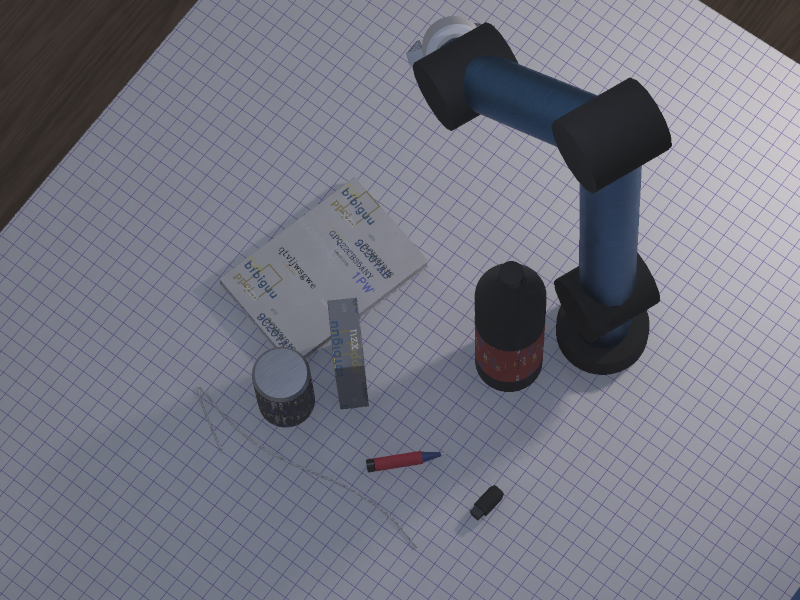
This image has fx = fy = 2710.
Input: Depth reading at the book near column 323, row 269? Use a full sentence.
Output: The camera is separated from the book near column 323, row 269 by 3.55 meters.
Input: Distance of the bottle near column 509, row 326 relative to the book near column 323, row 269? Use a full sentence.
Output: The 3D distance between the book near column 323, row 269 and the bottle near column 509, row 326 comes to 0.36 meters.
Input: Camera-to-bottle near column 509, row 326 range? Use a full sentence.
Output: The bottle near column 509, row 326 lies at roughly 3.28 meters from the camera.
